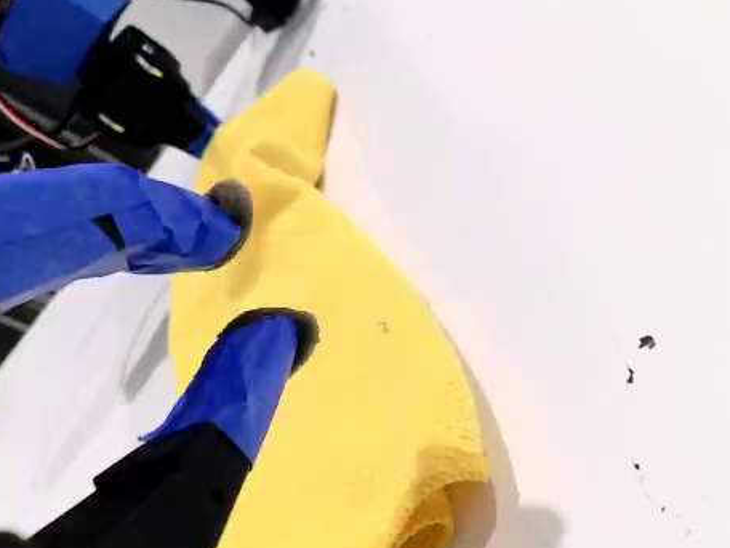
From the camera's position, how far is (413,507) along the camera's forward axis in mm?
182

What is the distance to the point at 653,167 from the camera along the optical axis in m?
0.19

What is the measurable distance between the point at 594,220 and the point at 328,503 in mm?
109

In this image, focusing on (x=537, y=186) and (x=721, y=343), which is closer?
(x=721, y=343)

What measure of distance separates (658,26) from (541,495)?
135mm

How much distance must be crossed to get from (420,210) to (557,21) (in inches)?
3.12

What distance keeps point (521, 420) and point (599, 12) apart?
135 millimetres

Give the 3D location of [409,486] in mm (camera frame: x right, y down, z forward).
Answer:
(11, 55, 189)

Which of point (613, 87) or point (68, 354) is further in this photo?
point (68, 354)

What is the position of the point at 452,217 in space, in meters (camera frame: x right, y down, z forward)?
(0.029, -0.019, 0.242)

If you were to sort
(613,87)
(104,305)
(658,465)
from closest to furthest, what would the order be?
(658,465) → (613,87) → (104,305)

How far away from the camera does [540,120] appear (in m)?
0.23

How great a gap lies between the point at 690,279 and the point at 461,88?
0.14m

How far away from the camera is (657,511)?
145mm

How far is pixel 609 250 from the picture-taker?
18.5cm

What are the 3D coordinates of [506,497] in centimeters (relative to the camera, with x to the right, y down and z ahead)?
(3.3, 5.2, 17.3)

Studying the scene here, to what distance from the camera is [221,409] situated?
0.346 ft

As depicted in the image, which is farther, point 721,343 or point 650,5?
point 650,5

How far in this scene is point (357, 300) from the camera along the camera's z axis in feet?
0.82

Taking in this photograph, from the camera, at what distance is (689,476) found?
0.14 m

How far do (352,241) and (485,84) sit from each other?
0.07 meters

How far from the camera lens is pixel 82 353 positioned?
21.99 inches

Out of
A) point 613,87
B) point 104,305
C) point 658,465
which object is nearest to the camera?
point 658,465
